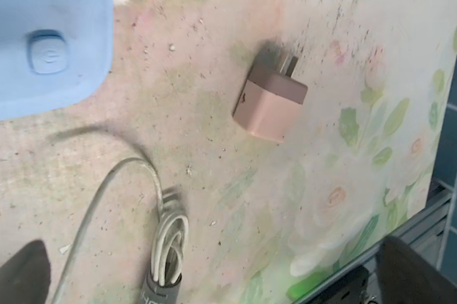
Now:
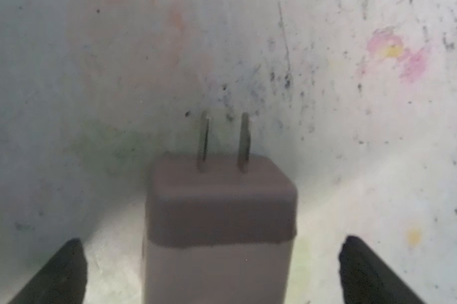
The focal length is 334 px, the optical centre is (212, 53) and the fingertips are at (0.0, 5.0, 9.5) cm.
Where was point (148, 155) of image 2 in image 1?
[251, 62]
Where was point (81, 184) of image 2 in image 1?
[227, 65]
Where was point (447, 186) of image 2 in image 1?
[334, 113]
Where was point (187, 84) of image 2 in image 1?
[273, 38]
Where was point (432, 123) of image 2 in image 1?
[338, 85]
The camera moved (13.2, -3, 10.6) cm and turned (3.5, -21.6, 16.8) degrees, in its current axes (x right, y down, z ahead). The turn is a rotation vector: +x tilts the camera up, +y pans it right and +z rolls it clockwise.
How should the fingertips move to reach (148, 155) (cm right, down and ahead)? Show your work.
In image 1: (251, 62)
Lens distortion: small
Without the rotation = (251, 62) rotated by (-3.5, 21.6, -16.8) degrees = (394, 52)
Disparity in x = 394 - 148 = 246 px
Pixels from centre = 394 - 212 = 182 px
Depth = (focal length * move right - pixels from centre * move ahead) / disparity = (334 * 13.2 - 182 * 10.6) / 246 = (4408.8 - 1929.2) / 246 = 2479.6 / 246 = 10.1 cm
Right of the camera ≈ -1.9 cm
Down from the camera ≈ 2.9 cm
From the fingertips = (right, down, depth) - fingertips = (-1.9, 2.9, 10.1) - (0.0, 5.0, 9.5) = (-1.9, -2.1, 0.6) cm
Is that point where the fingertips would close? maybe
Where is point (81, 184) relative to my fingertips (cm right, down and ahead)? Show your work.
In image 1: (227, 65)
Lens distortion: small
Without the rotation = (227, 65) rotated by (-3.5, 21.6, -16.8) degrees = (367, 62)
Disparity in x = 367 - 81 = 286 px
Pixels from centre = 367 - 212 = 155 px
Depth = (focal length * move right - pixels from centre * move ahead) / disparity = (334 * 13.2 - 155 * 10.6) / 286 = (4408.8 - 1643) / 286 = 2765.8 / 286 = 9.7 cm
Right of the camera ≈ -3.8 cm
Down from the camera ≈ 3.5 cm
From the fingertips = (right, down, depth) - fingertips = (-3.8, 3.5, 9.7) - (0.0, 5.0, 9.5) = (-3.8, -1.5, 0.2) cm
Is that point where the fingertips would close? maybe
